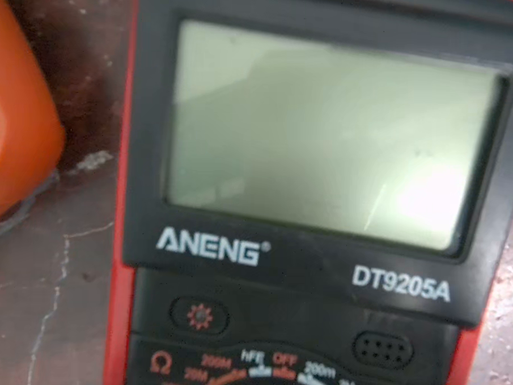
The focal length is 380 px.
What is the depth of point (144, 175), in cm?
7.6
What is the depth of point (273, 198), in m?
0.076
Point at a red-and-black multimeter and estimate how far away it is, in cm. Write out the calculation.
Position in the image: (342, 74)
Edge pixels: (115, 232), (496, 267)
Size in pixels = √((496 - 115)² + (267 - 232)²) = 383 px
Physical size ≈ 7.7 cm
Distance = focal length × physical size / size in pixels = 380 × 7.7 / 383 = 7.6 cm
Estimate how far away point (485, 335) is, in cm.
11.5
